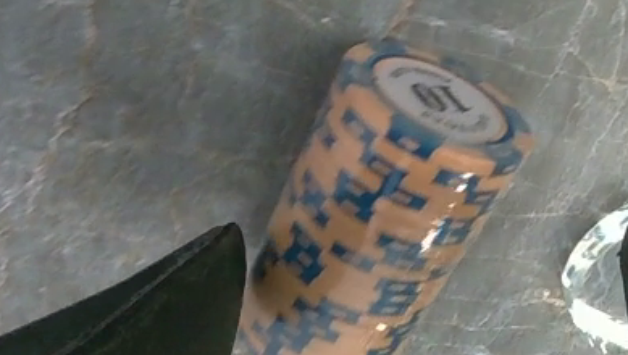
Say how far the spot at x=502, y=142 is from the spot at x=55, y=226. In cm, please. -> 10.9
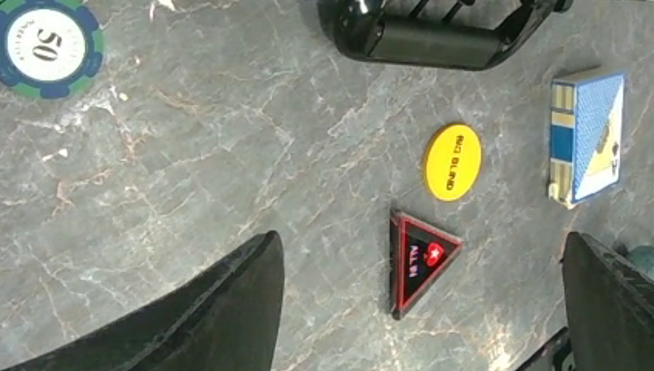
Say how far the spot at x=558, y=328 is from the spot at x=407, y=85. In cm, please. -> 27.7
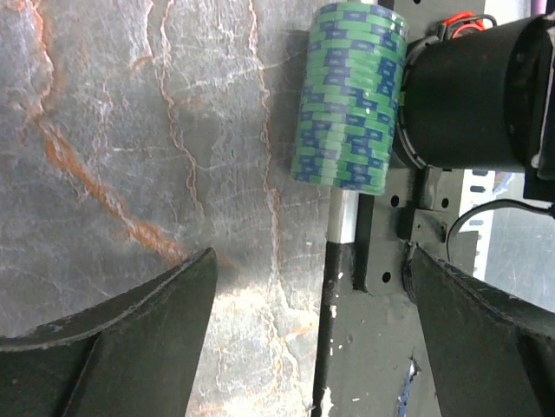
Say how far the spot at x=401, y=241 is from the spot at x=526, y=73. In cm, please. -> 9.8
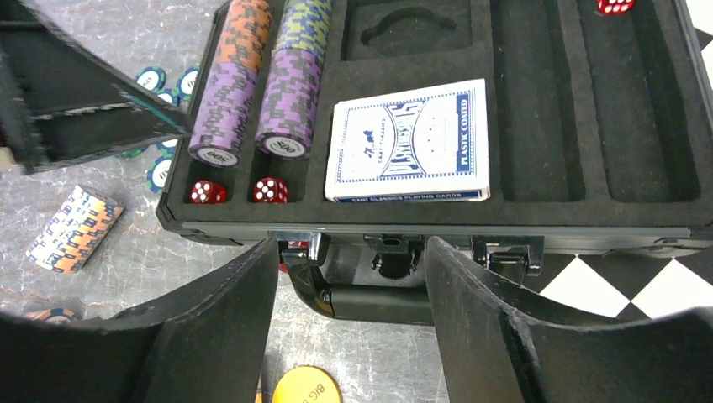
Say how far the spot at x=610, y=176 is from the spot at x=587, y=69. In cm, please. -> 6.4
